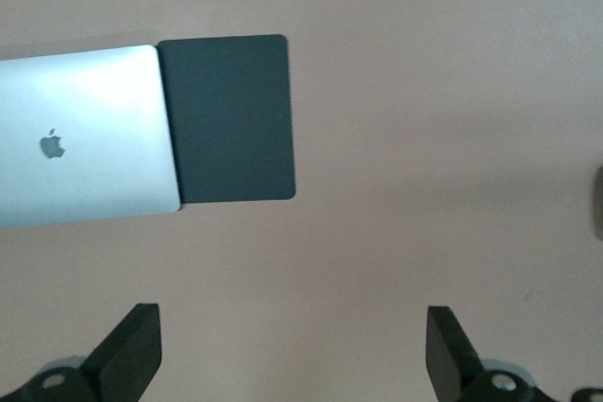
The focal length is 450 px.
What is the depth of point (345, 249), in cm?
59.8
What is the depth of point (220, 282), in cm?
60.5
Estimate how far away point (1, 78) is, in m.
0.552
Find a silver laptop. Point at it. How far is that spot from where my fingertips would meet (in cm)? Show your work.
Where the fingertips would meet: pixel (293, 329), depth ≈ 16.4 cm
Silver laptop: pixel (56, 138), depth ≈ 56.4 cm
Ahead = object depth - fingertip depth = 56.4 - 16.4 = 40.0 cm
Right of the fingertips ≈ -32.2 cm
Down from the fingertips ≈ -8.7 cm
Total distance = sqrt(ahead^2 + right^2 + down^2) = sqrt(40.0^2 + (-32.2)^2 + (-8.7)^2) = 52.1 cm
